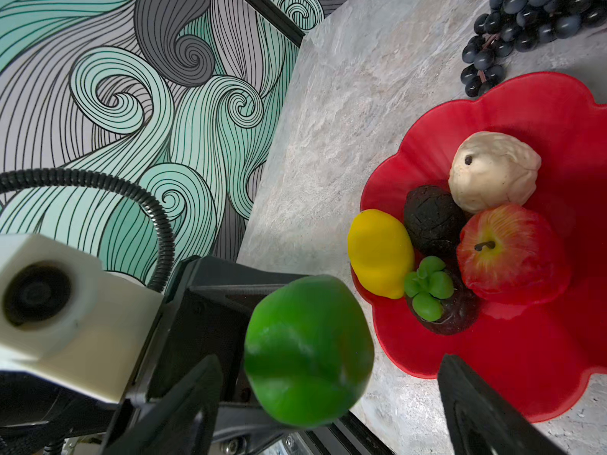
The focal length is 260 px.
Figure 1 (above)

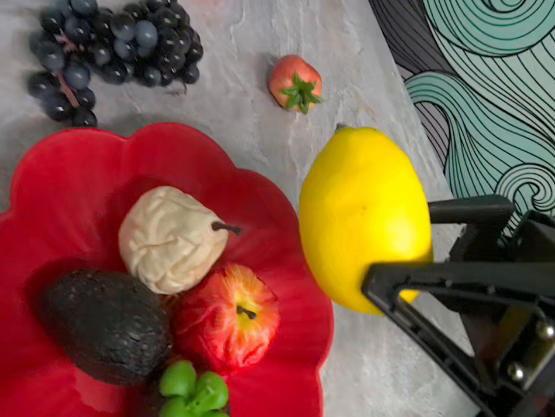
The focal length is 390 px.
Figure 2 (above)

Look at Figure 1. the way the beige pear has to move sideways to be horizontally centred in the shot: left.
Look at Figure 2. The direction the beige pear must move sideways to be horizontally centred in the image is right.
